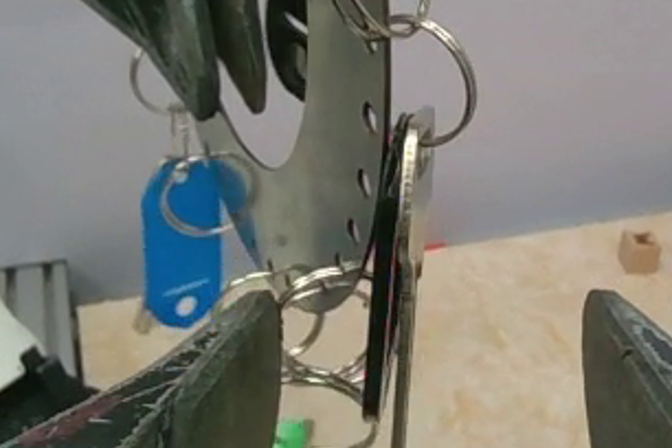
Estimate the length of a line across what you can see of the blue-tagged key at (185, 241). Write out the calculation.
True size ≈ 2.2 cm
Edges: (144, 243), (221, 241)
Size in pixels = √((221 - 144)² + (243 - 241)²) = 77 px
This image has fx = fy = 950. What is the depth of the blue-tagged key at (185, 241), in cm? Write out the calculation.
Distance = focal length × true size / size in pixels = 950 × 2.2 / 77 = 27.1 cm
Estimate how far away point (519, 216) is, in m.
1.003
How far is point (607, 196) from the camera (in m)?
1.035
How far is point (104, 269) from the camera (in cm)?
85.0
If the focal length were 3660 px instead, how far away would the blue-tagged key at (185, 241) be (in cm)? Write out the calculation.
Distance = focal length × true size / size in pixels = 3660 × 2.2 / 77 = 104.6 cm
